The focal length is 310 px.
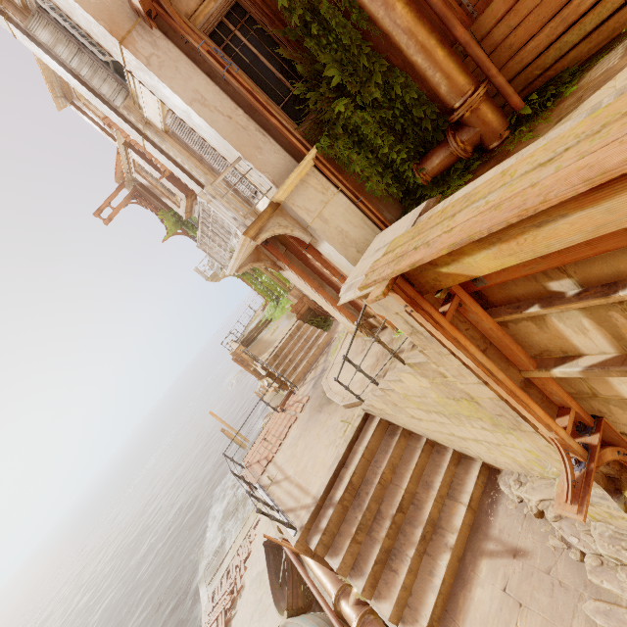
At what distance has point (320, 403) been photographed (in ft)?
32.0

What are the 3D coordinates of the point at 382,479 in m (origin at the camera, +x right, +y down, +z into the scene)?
(1.39, 3.35, 6.32)

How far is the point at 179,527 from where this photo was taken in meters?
35.0

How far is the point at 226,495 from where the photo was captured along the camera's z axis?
2900 centimetres

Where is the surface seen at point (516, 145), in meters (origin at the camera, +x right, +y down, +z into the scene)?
(3.04, -2.51, 4.69)

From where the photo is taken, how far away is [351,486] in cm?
653

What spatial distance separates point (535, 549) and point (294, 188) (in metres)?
7.20

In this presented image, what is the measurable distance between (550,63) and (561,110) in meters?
1.32

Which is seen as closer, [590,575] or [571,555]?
[590,575]

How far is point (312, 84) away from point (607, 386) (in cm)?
752

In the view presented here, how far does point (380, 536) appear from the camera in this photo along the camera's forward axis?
569 centimetres

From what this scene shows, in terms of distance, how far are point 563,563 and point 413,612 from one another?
7.66ft

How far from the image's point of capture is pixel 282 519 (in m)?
6.71

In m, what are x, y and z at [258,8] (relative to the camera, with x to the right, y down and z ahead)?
(-1.13, -6.22, 6.39)

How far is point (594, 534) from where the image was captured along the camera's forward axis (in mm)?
3844

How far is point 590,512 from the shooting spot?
12.3ft

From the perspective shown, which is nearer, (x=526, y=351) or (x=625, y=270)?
(x=625, y=270)

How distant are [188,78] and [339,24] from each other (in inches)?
118

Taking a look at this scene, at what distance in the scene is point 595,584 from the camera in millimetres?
3736

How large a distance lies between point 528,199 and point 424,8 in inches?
232

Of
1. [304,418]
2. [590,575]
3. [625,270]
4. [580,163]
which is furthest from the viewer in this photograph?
[304,418]

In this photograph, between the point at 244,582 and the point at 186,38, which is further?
the point at 244,582

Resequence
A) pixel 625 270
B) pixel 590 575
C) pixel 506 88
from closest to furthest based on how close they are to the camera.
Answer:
pixel 625 270, pixel 590 575, pixel 506 88
